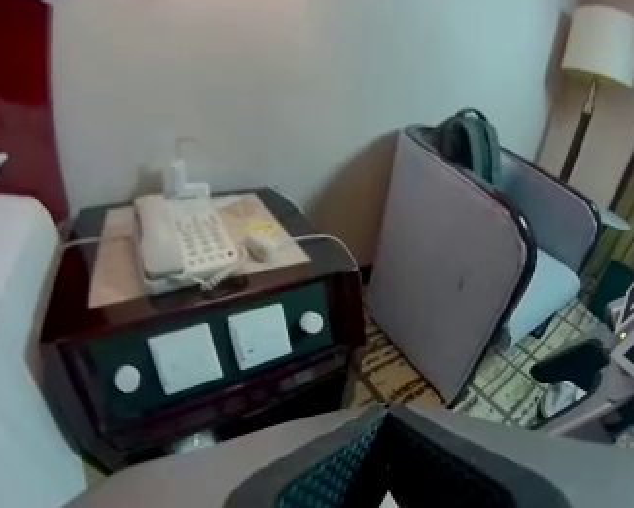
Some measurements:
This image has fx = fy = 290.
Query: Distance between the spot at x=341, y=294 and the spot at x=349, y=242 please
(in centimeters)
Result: Approximately 64.3 cm.
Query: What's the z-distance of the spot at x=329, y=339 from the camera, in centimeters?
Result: I'd estimate 53.7 cm.
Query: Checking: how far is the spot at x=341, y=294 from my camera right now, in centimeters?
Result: Somewhere near 53.4 cm.
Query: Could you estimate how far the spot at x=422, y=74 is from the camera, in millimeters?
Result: It's roughly 903 mm from the lens.
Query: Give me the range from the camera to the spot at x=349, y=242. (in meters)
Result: Maybe 1.160 m.
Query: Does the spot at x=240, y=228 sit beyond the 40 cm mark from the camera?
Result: Yep
